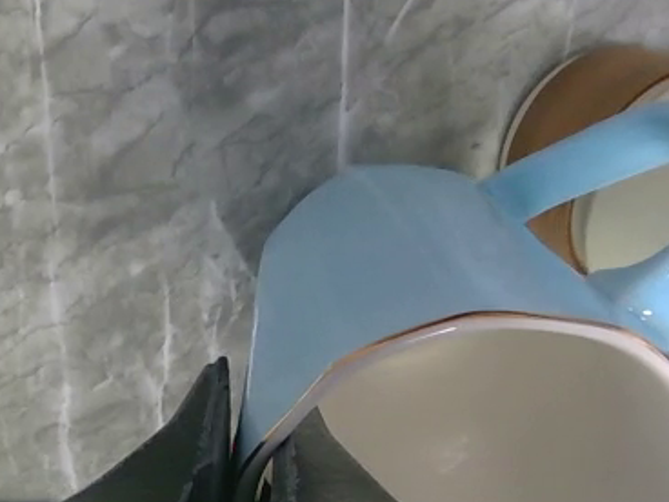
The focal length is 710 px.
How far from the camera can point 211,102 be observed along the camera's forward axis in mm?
182

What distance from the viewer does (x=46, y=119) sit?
0.166 metres

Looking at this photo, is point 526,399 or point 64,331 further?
point 64,331

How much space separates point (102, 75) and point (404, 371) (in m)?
0.099

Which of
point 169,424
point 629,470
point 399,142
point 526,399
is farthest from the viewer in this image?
point 399,142

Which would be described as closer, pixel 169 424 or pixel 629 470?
pixel 169 424

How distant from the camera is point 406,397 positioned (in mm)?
166

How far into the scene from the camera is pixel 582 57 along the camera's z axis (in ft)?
0.728

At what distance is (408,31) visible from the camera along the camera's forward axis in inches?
7.82

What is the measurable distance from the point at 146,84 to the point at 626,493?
138 mm

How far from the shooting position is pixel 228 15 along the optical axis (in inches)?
6.90

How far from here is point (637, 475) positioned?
5.22 inches

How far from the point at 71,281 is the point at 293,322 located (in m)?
0.086

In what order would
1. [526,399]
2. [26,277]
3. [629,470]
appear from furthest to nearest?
[26,277] > [526,399] > [629,470]

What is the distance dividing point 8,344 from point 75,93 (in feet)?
0.228

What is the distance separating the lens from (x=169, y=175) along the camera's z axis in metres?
0.185

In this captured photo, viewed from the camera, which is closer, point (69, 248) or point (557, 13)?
point (69, 248)

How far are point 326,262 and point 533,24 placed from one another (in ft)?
0.391

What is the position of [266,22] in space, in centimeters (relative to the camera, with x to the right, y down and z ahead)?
(-1.7, -5.6, 18.0)

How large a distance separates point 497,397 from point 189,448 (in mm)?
85

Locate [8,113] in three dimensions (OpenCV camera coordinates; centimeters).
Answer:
(-7.5, -3.2, 16.1)

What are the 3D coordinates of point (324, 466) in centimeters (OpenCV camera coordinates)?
(-0.1, 2.8, 9.1)

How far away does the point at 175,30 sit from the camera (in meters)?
0.171
